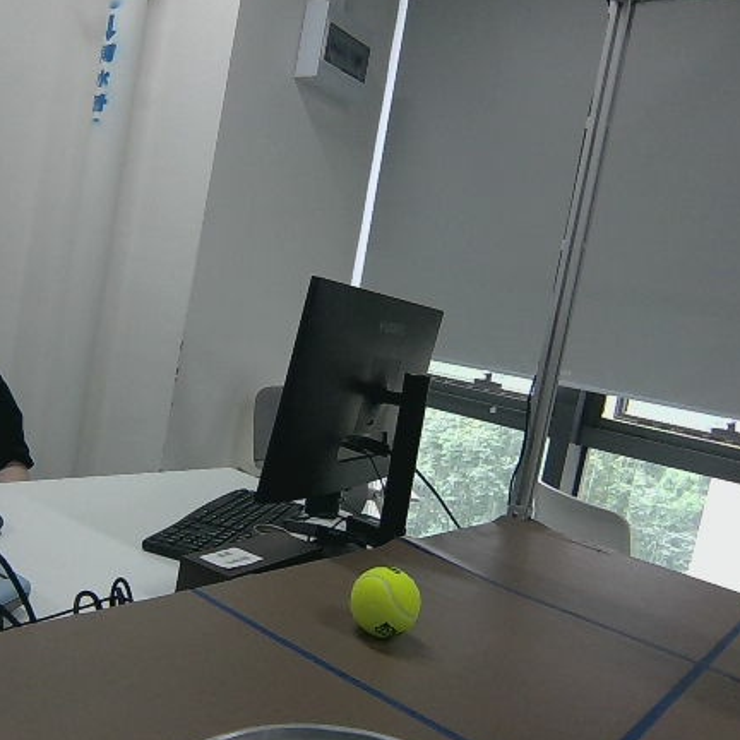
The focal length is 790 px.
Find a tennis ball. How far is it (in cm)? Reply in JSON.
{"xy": [386, 602], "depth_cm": 76.0}
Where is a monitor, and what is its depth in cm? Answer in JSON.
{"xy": [352, 405], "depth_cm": 122.7}
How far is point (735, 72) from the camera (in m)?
2.417
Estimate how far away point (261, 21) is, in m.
2.466
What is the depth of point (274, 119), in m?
2.592
